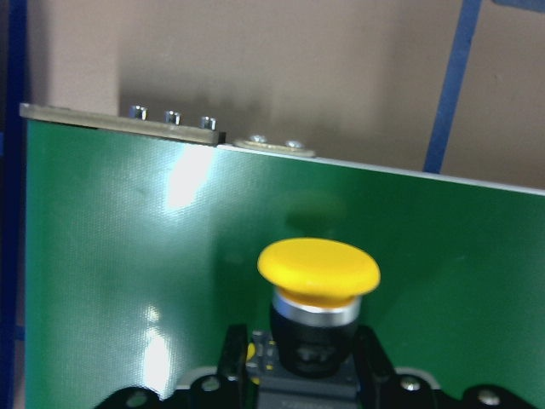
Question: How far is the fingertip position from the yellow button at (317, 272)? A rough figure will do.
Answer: 5 cm

